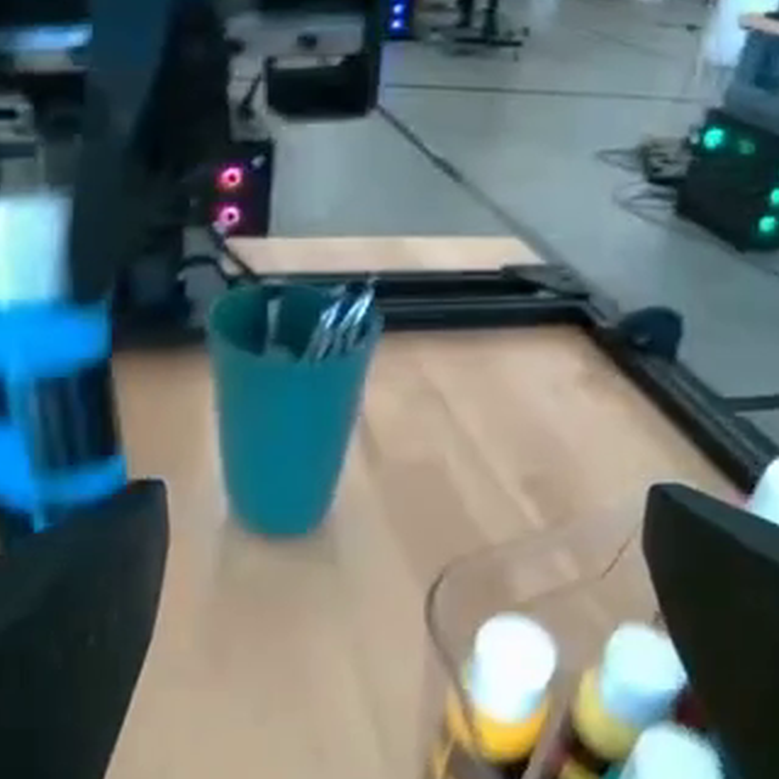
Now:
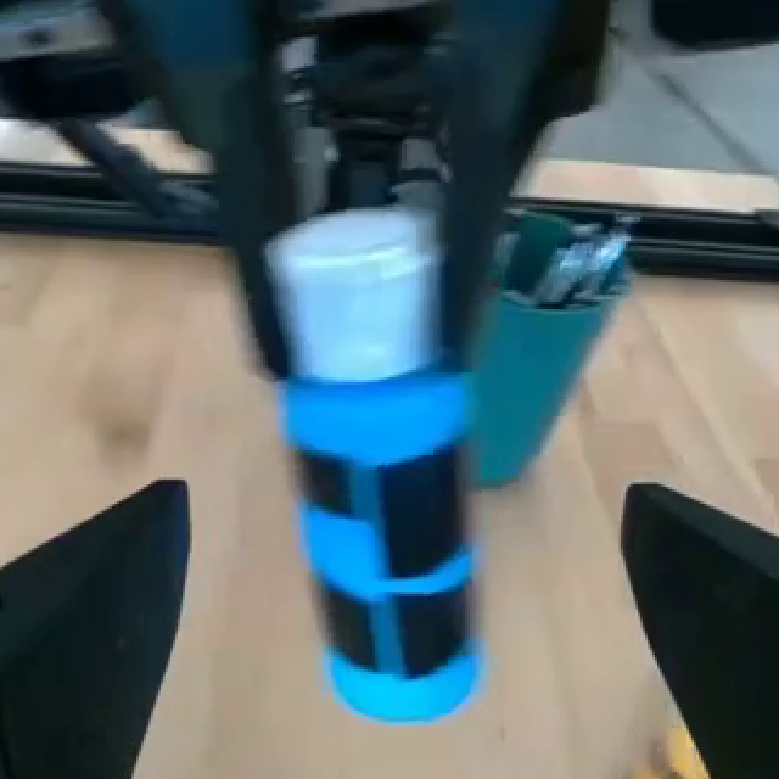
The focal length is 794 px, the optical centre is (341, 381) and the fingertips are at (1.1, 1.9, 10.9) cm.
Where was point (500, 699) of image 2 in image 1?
[312, 715]
